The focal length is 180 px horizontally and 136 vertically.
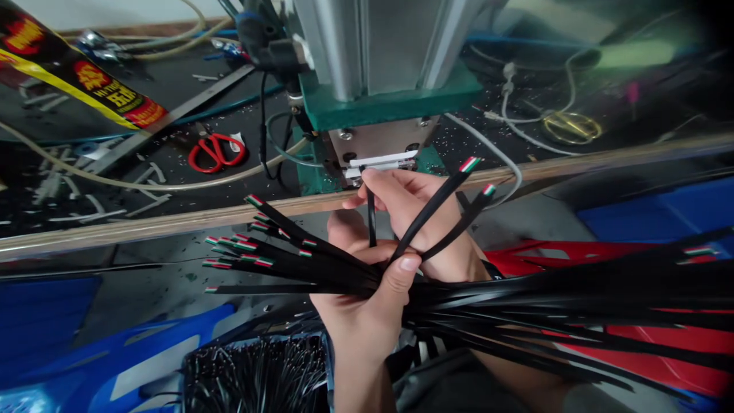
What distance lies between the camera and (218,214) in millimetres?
202

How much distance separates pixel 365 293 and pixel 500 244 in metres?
1.062

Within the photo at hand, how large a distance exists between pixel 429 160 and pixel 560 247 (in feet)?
3.223

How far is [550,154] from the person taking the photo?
0.252 meters

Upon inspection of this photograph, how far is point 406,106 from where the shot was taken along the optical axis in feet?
0.271

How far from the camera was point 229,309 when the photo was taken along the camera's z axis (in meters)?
0.785

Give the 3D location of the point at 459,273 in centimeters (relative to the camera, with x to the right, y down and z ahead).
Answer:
(7.0, 6.6, 13.1)

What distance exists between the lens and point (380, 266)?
0.132 m

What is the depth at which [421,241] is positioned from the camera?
0.127m

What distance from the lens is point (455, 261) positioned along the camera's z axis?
12.8 cm

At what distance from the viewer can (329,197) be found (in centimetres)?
20.7

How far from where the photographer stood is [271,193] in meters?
0.233

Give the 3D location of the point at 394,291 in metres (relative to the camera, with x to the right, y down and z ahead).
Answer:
(0.021, 0.079, 0.124)

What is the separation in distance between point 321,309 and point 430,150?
0.254 meters

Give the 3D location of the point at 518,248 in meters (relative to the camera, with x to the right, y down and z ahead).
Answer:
(0.653, 0.241, 0.757)
